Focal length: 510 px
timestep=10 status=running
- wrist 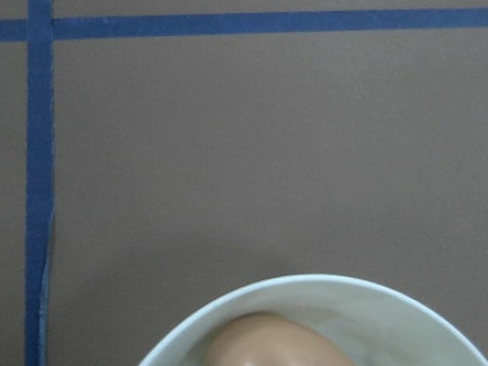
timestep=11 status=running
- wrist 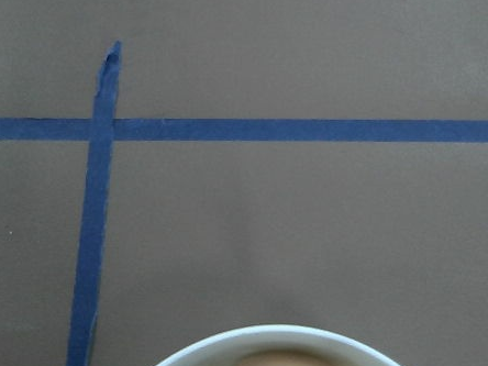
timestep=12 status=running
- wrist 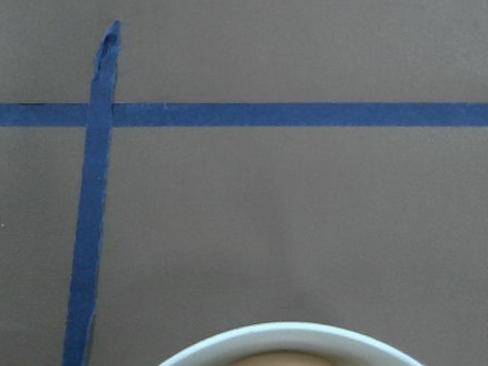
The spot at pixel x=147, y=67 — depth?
20.9 centimetres
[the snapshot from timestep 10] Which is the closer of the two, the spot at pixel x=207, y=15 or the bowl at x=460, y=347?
the bowl at x=460, y=347
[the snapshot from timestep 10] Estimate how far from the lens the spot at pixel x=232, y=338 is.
15.7 centimetres
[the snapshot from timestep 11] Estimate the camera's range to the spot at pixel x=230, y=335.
16.2 centimetres
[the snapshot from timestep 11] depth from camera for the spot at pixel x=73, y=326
19.8 centimetres
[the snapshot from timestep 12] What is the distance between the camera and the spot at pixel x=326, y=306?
18.4 centimetres
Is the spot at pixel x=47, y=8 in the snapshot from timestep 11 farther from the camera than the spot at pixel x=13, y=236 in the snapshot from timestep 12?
yes
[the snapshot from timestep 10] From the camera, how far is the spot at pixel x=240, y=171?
20.2 centimetres
